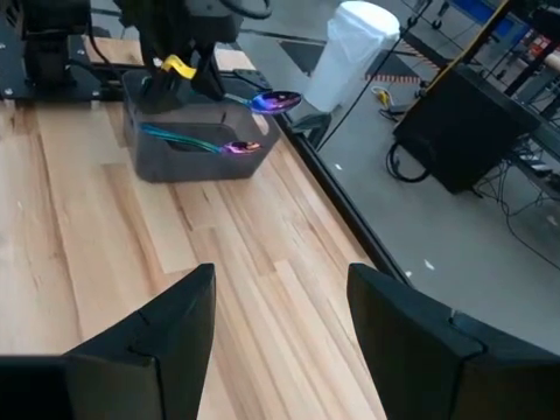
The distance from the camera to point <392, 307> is 0.08 m.
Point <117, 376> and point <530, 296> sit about 2.54 m from each other.
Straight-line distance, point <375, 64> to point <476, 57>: 0.78 m.
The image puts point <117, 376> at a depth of 0.04 m.
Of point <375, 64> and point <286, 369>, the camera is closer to point <286, 369>.
